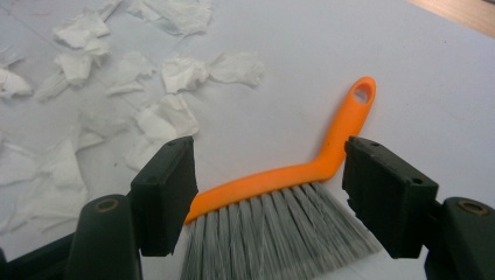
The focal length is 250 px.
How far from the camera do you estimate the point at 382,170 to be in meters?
0.077

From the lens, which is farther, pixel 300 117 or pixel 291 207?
pixel 300 117

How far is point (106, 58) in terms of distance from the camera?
247 mm

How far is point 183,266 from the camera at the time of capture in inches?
6.80

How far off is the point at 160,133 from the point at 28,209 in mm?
108

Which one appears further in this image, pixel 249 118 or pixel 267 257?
pixel 249 118

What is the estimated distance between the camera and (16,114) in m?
0.221

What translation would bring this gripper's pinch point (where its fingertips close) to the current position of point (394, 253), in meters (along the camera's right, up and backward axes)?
(0.033, -0.026, 0.040)

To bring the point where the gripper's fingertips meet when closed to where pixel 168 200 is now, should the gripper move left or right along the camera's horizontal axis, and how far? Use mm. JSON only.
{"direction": "left", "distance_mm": 31}

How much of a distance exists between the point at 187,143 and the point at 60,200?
15.3 cm

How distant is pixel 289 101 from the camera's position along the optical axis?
9.28 inches

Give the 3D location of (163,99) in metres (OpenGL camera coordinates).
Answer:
(-0.074, 0.036, -0.227)

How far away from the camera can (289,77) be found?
0.247 meters

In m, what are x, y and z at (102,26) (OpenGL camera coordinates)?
(-0.151, 0.118, -0.263)

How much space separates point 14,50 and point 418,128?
395 mm

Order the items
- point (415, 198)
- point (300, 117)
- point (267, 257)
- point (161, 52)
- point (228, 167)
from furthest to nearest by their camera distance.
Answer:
point (161, 52)
point (300, 117)
point (228, 167)
point (267, 257)
point (415, 198)

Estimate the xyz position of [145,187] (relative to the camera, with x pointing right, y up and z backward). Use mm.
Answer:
(-27, -13, -68)

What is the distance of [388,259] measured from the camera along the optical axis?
182 millimetres

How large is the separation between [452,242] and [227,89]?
206mm

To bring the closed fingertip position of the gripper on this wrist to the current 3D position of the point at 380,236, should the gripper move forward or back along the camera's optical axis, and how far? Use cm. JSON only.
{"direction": "back", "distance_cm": 3.5}

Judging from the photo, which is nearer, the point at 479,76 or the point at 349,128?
the point at 349,128

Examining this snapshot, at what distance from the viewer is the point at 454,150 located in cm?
22.1

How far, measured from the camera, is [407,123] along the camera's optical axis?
0.231 m

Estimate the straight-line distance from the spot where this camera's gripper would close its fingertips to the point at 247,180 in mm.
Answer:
76

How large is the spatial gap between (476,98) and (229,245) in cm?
26.9

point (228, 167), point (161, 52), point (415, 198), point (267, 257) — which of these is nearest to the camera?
point (415, 198)

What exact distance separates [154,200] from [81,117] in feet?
0.646
